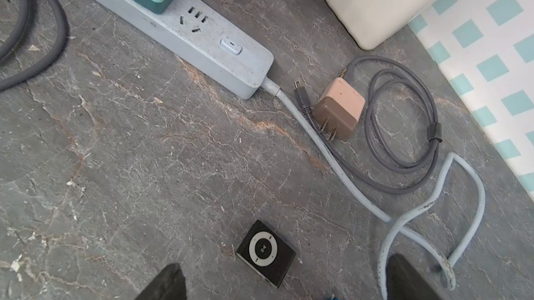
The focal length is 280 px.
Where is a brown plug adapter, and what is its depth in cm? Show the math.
Location: (336, 111)
Opposite edges: (326, 131), (352, 87)
Size in pixels = √((352 - 326)² + (131 - 87)²) = 51 px
True size ≈ 5.0 cm
Distance = focal length × true size / size in pixels = 280 × 5.0 / 51 = 27.5 cm
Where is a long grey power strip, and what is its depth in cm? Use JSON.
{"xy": [192, 29], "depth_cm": 22.8}
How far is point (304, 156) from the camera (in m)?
0.267
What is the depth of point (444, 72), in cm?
45.7
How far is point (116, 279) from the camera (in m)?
0.177
